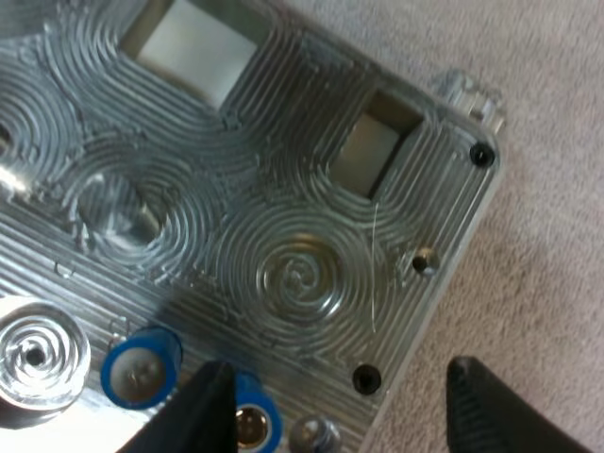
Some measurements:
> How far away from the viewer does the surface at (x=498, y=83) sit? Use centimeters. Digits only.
28.7
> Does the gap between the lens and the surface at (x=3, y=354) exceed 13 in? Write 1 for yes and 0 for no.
0
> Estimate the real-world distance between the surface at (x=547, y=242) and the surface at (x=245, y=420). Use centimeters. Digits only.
19.1
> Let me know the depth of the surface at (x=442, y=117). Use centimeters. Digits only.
22.1
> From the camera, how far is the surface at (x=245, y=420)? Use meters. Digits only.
0.157
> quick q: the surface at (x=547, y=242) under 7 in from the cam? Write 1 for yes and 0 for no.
0
